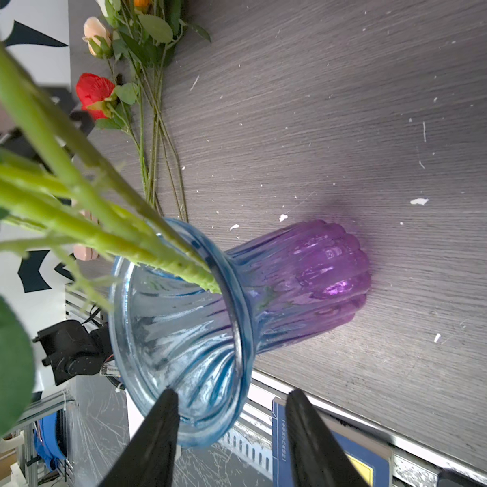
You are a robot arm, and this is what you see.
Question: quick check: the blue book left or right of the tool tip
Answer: right

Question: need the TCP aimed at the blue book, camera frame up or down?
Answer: down

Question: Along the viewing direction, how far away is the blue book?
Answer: 0.271 meters

